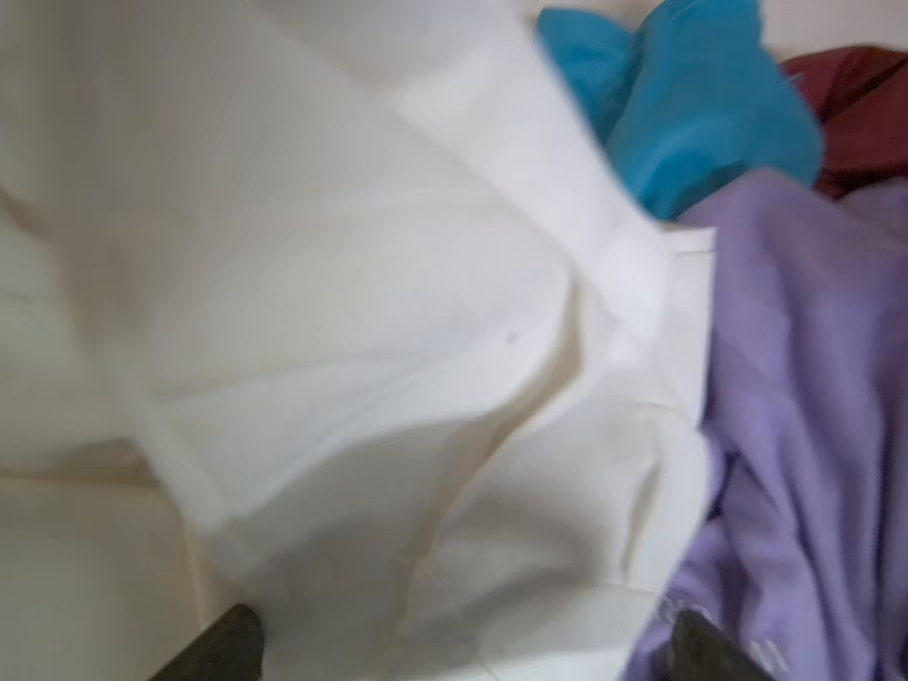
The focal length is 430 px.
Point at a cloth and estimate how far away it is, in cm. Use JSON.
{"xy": [859, 82], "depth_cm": 23.8}
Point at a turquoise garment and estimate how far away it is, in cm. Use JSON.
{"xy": [695, 109], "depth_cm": 19.1}
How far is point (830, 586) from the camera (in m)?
0.16
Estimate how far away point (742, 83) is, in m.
0.20
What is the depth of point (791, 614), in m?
0.15
